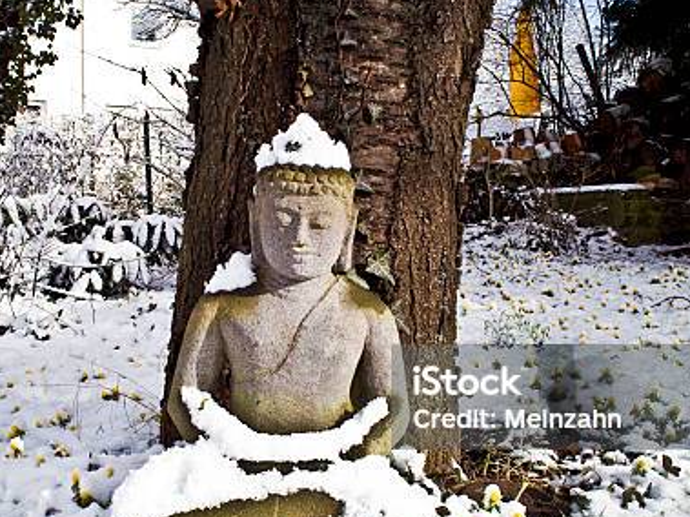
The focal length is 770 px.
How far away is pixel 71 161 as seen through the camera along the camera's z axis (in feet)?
31.6

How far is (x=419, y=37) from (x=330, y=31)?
0.33 m

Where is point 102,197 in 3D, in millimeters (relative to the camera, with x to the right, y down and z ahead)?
(-3350, -844, 10457)

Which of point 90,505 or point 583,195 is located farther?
point 583,195

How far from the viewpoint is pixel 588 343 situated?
4918mm

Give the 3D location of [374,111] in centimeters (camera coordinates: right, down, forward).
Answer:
(10, -52, 278)

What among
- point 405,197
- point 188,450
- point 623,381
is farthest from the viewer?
point 623,381

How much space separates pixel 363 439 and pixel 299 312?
0.45 metres

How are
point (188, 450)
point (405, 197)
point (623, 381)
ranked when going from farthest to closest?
1. point (623, 381)
2. point (405, 197)
3. point (188, 450)

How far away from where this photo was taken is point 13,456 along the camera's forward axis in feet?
10.3

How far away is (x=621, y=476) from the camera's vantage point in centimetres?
316

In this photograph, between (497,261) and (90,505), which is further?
(497,261)

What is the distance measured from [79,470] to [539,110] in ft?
48.9

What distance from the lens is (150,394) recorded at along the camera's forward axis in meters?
4.14

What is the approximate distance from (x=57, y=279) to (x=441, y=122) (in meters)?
4.86

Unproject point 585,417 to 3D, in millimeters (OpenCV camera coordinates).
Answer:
(1158, 772, 3801)

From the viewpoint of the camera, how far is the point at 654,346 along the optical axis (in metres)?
4.65

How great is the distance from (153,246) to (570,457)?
15.9ft

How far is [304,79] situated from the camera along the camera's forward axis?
274 cm

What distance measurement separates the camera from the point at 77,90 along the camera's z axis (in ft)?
63.0

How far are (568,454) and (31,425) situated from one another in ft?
8.23

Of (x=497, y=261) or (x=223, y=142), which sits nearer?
(x=223, y=142)

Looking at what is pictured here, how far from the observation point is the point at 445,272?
301 cm
